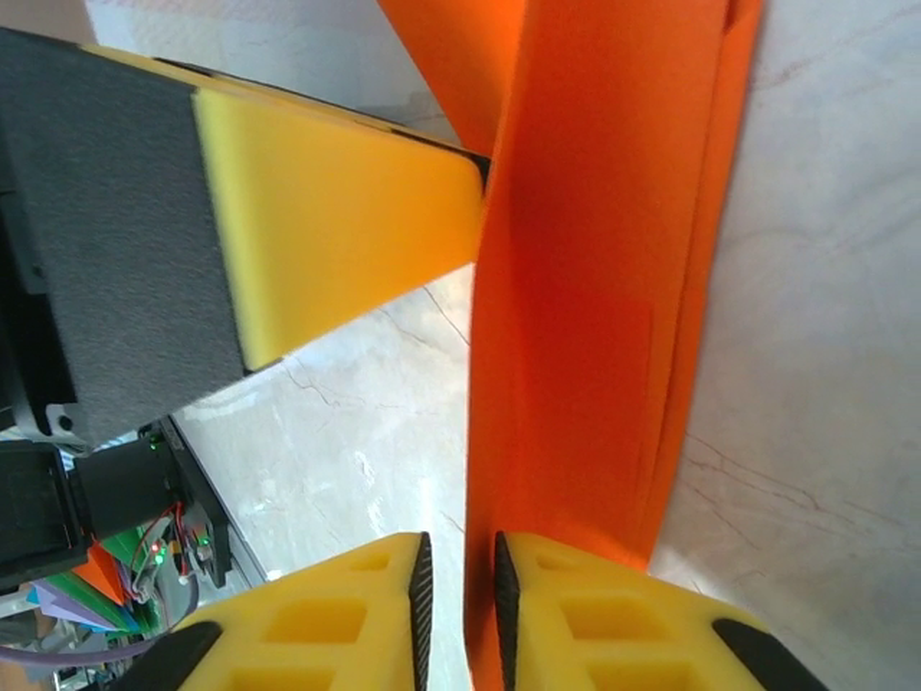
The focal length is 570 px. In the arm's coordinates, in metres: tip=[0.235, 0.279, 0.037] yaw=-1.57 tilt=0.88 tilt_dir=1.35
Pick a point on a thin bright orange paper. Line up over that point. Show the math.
Thin bright orange paper: pixel (619, 100)
Spot straight below the gripper: (469, 557)
Error right in the picture: about 0.008 m
Error up in the picture: about 0.071 m
Picture right, in the arm's axes = (cos(yaw), sin(yaw)) = (cos(-1.57), sin(-1.57)) = (0.001, -1.000)
Picture up, in the arm's axes = (-sin(yaw), cos(yaw)) = (1.000, 0.001)
Move = error right * picture right + error up * picture up = 0.008 * (0.001, -1.000) + 0.071 * (1.000, 0.001) = (0.071, -0.008) m
Target = tip + move = (0.235, 0.279) + (0.071, -0.008) = (0.306, 0.271) m
Length of the move = sqrt(0.071^2 + (-0.008)^2) = 0.071 m
Lined up before the move (within 0.02 m)? 0.071 >= 0.02, so no
